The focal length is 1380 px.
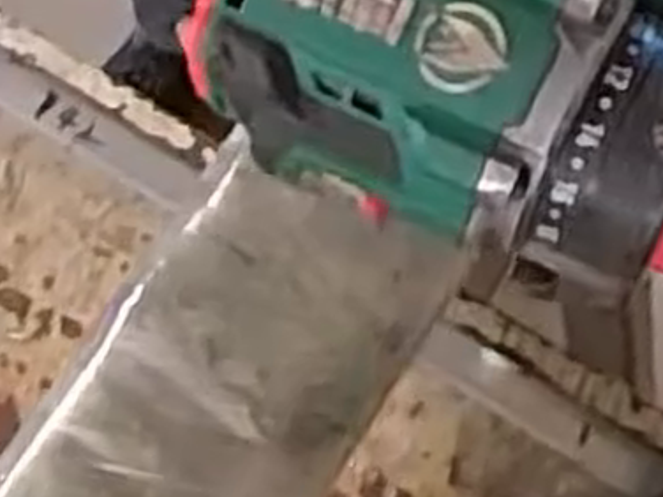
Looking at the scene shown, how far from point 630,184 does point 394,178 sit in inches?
1.64

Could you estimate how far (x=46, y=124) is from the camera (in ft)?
1.833

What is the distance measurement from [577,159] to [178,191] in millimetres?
322

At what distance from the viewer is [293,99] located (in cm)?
24.9

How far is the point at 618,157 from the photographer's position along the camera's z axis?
0.237 metres

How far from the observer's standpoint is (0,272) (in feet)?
1.769

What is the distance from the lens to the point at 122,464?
28.3cm

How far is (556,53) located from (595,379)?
0.948 feet

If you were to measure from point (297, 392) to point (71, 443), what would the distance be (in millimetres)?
48

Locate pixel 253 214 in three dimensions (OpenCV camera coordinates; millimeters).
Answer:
(-17, -8, 304)

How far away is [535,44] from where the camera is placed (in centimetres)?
23.6

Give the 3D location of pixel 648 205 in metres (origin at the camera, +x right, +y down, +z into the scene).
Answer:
(0.054, -0.007, 0.239)

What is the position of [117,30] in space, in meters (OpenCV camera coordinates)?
(-0.282, -0.287, 1.797)

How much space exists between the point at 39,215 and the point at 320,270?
27.3cm

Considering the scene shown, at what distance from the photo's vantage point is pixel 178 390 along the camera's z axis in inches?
11.38

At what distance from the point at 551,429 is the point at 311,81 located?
1.005ft

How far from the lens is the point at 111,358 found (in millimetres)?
292

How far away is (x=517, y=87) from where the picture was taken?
0.773 ft
